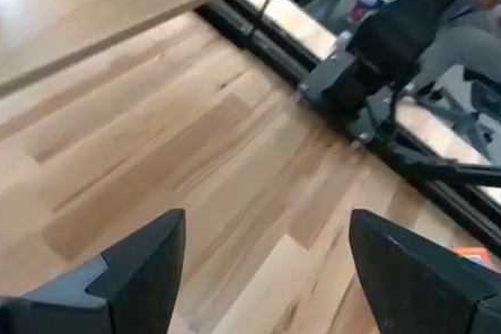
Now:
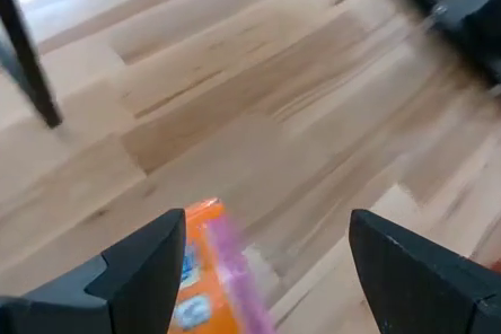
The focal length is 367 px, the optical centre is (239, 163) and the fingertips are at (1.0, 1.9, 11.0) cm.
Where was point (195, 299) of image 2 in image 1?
out of view
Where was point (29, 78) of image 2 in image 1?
out of view
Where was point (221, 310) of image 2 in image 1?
out of view
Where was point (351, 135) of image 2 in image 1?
[245, 198]
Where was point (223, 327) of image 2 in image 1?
out of view
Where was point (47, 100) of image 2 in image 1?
out of view
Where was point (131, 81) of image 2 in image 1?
[45, 179]
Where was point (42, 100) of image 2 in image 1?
out of view
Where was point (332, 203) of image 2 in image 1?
[234, 259]
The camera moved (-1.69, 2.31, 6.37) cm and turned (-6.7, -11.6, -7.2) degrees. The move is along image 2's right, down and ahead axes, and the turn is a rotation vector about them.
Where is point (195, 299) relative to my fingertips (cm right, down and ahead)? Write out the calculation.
In image 1: out of view, so can't triangulate
Estimated depth ≈ 13.6 cm
Right of the camera = (x - centre x) * depth / focal length = (195 - 239) * 13.6 / 367 = -1.6 cm
Down from the camera = (y - centre y) * depth / focal length = (299 - 163) * 13.6 / 367 = 5.0 cm
Offset = (right, down, depth) - fingertips = (-1.6, 5.0, 13.6) - (1.0, 1.9, 11.0) = (-2.6, 3.1, 2.6) cm
Would the fingertips close on that exact spot? no
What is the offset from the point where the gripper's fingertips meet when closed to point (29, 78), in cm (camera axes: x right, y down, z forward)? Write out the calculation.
In image 1: out of view, so can't triangulate
Estimated depth ≈ 21.7 cm
Right of the camera = (x - centre x) * depth / focal length = (29 - 239) * 21.7 / 367 = -12.4 cm
Down from the camera = (y - centre y) * depth / focal length = (78 - 163) * 21.7 / 367 = -5.0 cm
Offset = (right, down, depth) - fingertips = (-12.4, -5.0, 21.7) - (1.0, 1.9, 11.0) = (-13.4, -6.9, 10.7) cm
Would the fingertips close on that exact spot? no
